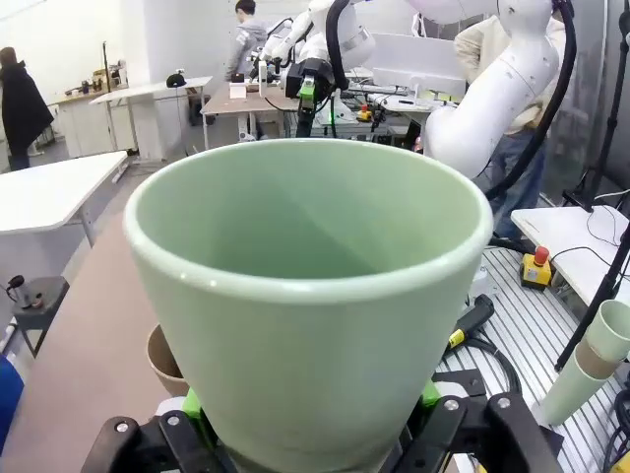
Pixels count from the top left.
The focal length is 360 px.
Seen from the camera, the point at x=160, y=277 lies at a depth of five centimetres.
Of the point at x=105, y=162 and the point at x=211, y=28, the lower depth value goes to the point at x=105, y=162.
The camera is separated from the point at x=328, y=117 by two hundred thirteen centimetres.
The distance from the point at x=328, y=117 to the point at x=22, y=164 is three hundred twelve centimetres.
